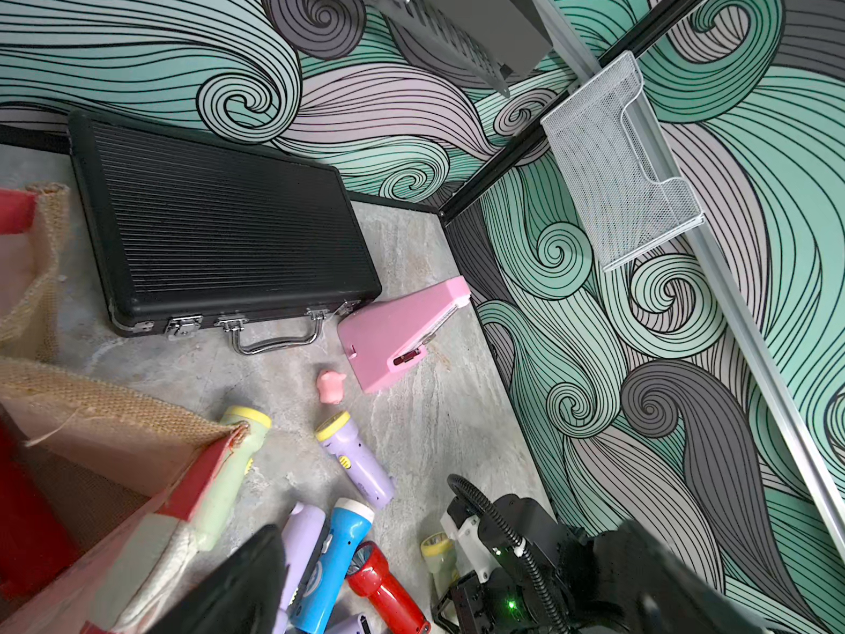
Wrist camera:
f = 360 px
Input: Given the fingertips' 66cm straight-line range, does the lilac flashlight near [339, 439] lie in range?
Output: Yes.
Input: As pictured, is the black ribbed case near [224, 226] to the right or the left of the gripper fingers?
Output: Left.
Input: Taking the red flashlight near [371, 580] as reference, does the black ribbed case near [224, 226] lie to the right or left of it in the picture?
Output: Left.
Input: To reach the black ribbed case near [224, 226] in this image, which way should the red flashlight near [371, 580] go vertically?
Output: Up.
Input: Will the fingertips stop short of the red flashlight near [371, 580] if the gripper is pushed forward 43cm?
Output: No.
